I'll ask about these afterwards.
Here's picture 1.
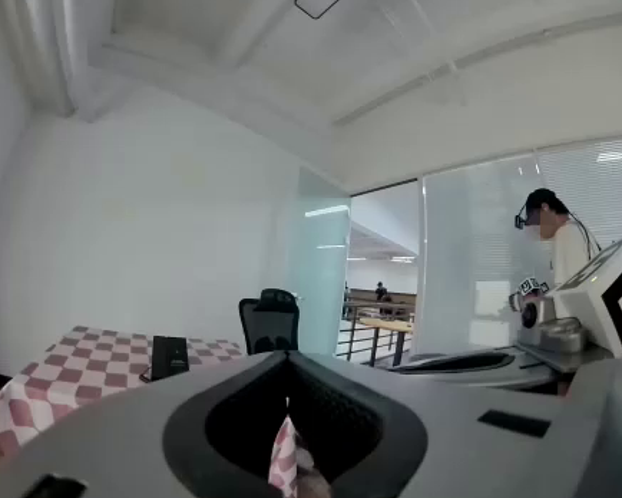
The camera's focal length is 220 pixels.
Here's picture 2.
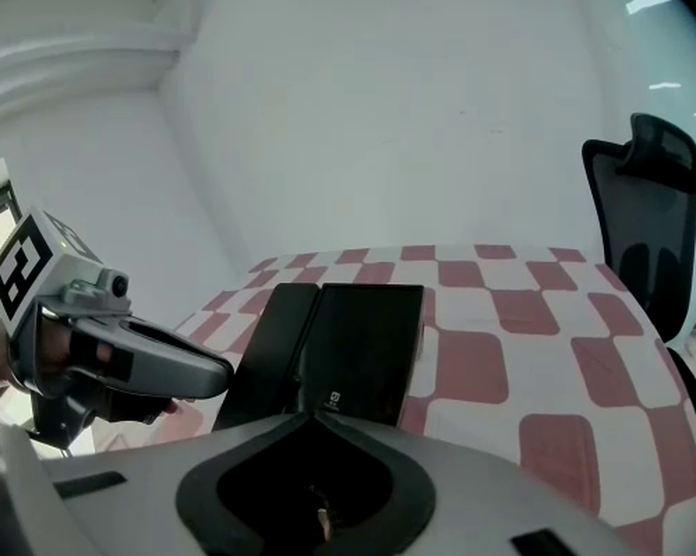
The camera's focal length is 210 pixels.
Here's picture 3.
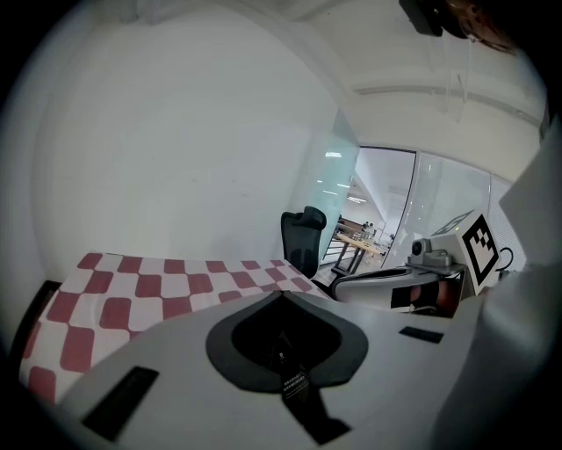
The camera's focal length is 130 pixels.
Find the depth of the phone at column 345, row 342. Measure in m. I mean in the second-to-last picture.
0.12 metres or so.

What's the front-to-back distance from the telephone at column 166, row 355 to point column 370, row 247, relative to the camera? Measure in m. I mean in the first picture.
Something like 3.47 metres.

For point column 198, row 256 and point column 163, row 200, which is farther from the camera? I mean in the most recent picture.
That would be point column 198, row 256.

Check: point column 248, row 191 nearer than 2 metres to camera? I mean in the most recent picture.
Yes

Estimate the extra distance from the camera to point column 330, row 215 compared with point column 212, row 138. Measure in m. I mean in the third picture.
Point column 330, row 215 sits 1.19 metres further back.

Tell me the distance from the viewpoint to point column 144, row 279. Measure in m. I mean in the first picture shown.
The depth is 1.27 metres.

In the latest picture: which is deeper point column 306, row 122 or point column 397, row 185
I think point column 397, row 185.

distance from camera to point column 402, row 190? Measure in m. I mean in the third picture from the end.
About 2.46 metres from the camera.

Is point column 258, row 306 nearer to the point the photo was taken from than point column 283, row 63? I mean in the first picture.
Yes

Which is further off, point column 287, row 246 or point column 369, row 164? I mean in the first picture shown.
Point column 369, row 164 is further away.

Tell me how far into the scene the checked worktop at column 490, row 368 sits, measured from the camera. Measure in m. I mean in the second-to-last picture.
I'd say 0.17 metres.

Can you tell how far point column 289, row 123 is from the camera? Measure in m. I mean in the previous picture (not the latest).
Somewhere near 0.88 metres.

